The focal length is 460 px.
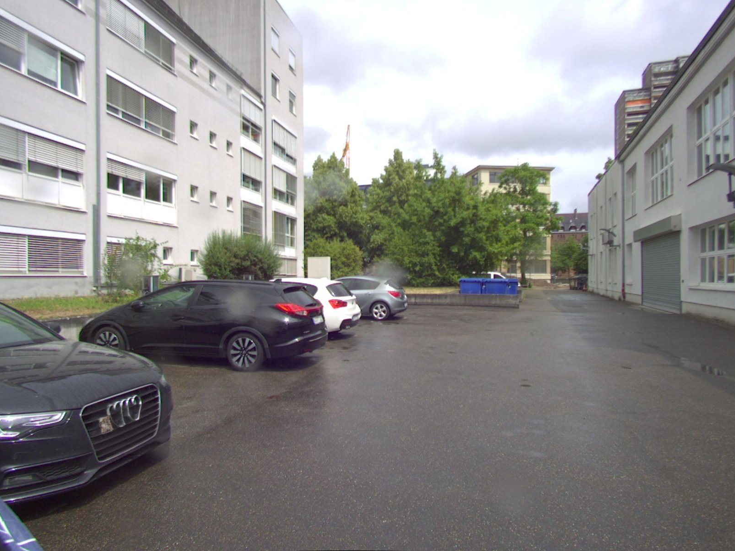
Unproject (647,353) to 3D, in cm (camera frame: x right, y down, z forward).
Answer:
(538, 146, 902)

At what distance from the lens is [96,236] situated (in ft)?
53.1

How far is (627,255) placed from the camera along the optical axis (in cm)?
2779

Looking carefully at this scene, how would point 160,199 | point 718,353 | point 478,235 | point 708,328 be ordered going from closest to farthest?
point 718,353
point 708,328
point 160,199
point 478,235

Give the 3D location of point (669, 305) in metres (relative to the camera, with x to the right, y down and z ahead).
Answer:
(12.62, 1.22, 19.58)

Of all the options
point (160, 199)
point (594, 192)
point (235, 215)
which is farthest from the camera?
point (594, 192)

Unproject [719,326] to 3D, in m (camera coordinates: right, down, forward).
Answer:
(9.79, 1.38, 13.13)

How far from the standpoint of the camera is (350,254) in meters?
30.8

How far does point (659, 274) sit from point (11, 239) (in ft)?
82.7

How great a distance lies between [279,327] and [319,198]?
38.4 m

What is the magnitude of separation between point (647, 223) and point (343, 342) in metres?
19.5

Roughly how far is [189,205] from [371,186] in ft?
122

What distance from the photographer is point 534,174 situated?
182 feet

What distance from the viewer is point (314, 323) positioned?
7.69 meters

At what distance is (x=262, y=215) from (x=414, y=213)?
9.77 meters

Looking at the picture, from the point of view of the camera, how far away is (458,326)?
1409 centimetres

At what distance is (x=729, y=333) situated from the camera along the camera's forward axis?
1159cm

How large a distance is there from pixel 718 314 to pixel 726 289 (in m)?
1.11

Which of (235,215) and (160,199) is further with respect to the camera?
(235,215)

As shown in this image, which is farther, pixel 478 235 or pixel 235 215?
pixel 478 235

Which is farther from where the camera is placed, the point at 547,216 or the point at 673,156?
the point at 547,216

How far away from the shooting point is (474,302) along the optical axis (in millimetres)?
19846

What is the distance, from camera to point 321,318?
26.1 ft
